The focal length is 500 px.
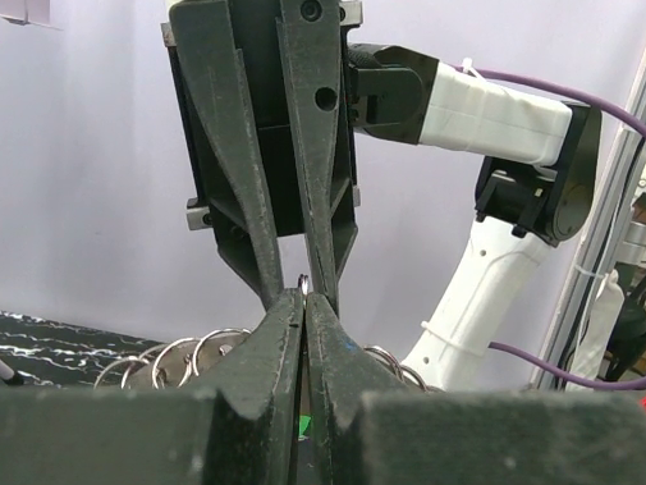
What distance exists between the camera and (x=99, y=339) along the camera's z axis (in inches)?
30.25

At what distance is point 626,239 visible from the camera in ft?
2.37

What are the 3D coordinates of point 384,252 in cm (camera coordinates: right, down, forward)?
(9.4, 1.6, 77.1)

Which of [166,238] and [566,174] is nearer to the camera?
[566,174]

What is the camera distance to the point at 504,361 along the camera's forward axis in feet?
2.70

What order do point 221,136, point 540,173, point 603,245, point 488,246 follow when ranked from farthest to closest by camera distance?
1. point 603,245
2. point 488,246
3. point 540,173
4. point 221,136

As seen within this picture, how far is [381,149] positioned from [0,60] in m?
0.57

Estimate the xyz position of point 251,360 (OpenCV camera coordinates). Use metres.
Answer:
(-0.013, 0.021, 0.090)

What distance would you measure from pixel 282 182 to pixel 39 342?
67.7 centimetres

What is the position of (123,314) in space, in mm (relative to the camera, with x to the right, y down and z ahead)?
(-329, 118, 816)

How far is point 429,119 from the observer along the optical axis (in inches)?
13.42

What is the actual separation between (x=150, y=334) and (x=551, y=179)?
65.0 cm

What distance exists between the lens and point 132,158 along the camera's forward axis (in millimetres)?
735

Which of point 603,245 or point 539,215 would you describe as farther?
point 603,245

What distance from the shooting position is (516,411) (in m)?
0.03

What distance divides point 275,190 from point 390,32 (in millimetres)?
541

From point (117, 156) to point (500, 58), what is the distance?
0.56 meters

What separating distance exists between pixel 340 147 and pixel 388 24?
535 millimetres

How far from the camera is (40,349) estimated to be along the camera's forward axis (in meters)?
0.71

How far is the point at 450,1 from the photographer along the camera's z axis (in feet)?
2.17

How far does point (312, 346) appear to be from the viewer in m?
0.10

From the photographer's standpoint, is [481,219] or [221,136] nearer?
[221,136]

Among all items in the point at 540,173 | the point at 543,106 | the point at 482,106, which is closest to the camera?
the point at 482,106
